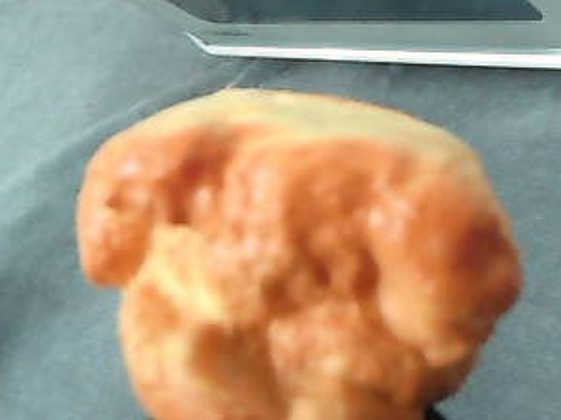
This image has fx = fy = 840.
The bread at [295, 304] has a depth from the camera of 8.2 centimeters.
The spot at [366, 327] sits 8.2 centimeters from the camera.
From where the picture was taken, the spot at [430, 280] is about 8.0 centimeters away.
Along the camera's viewing axis, the spot at [100, 329] is 52.4 centimeters out.
The distance from the camera to the spot at [132, 222] is 8.5 centimeters.
Measured in 3D, the distance from the bread at [295, 304] to the spot at [430, 280] is 1.3 centimeters.
Taking depth into account, the spot at [141, 237] and the spot at [366, 327] are 2.4 centimeters apart.
In the depth comparison of the spot at [141, 237] and the spot at [528, 340], the closer one is the spot at [141, 237].
